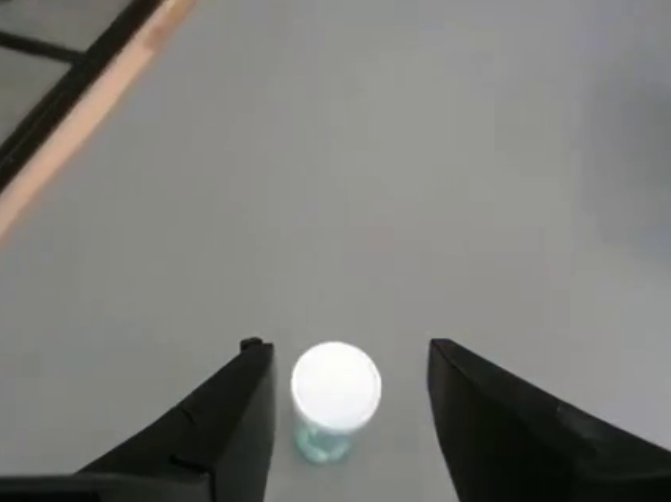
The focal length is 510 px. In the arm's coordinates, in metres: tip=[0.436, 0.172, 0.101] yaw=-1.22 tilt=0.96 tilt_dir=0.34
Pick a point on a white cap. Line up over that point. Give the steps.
White cap: pixel (334, 386)
Going straight down, the gripper lands at: (337, 492)
Offset right in the image ≈ -0.004 m
Offset up in the image ≈ 0.021 m
Image right, in the arm's axes = (cos(yaw), sin(yaw)) = (cos(-1.22), sin(-1.22)) = (0.344, -0.939)
Image up, in the arm's axes = (-sin(yaw), cos(yaw)) = (0.939, 0.344)
Move = offset right × image right + offset up × image up = -0.004 × (0.344, -0.939) + 0.021 × (0.939, 0.344) = (0.018, 0.011) m
Goal = tip + move = (0.436, 0.172) + (0.018, 0.011) = (0.454, 0.183) m
Length of the move = √(0.018² + 0.011²) = 0.021 m
Lined up already (within 0.02 m)? 0.021 ≥ 0.02, so no
